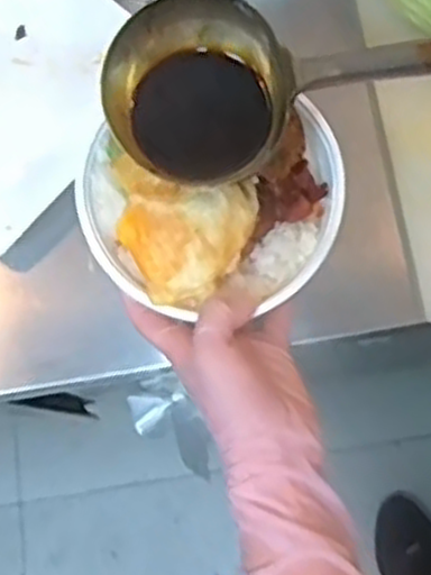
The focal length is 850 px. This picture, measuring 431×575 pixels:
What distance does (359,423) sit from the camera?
1343mm

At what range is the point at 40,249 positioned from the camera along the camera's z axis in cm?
60.3

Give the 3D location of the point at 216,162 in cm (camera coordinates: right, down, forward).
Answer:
(0.1, -10.5, 70.3)

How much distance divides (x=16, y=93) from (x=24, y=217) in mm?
106

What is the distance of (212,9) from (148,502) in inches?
40.40

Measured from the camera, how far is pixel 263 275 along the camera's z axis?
524mm

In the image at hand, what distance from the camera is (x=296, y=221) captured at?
1.724 feet

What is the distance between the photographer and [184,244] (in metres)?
0.51

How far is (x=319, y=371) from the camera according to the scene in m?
1.34

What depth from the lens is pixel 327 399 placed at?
1342mm

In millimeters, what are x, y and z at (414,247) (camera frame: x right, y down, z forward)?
(138, -28, 587)

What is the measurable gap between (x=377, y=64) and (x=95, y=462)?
106.6 cm

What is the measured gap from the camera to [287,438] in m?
0.47

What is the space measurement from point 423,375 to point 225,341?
940 mm

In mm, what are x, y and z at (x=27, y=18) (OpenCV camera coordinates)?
(-141, -202, 627)

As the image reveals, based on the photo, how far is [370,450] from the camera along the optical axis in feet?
4.40

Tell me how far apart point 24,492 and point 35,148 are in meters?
0.85
